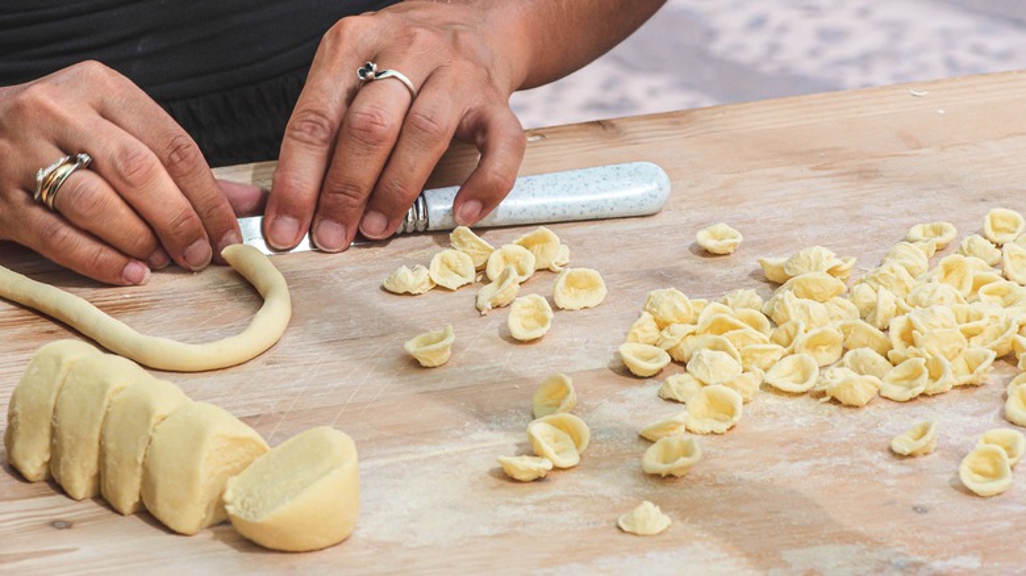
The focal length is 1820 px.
Q1. Relative to the camera, is the cut dough round at x=87, y=418 nearer than the knife? Write 1 for yes and 0 for no.
A1. 1

Q2. Which is further off, point x=74, y=278 or the pasta piece at x=671, y=456?
A2. Point x=74, y=278 sits farther back.

Q3. Where along the depth axis is point x=19, y=325, counting from the camera, in metres?
A3. The camera is 0.644 m from point x=19, y=325.

Q4. Need depth of point x=979, y=280 from the camera. Use metres.
A4. Point x=979, y=280 sits about 0.638 m away.

Q5. depth from camera for point x=438, y=226
Use metres.
A5. 0.700 m from the camera.

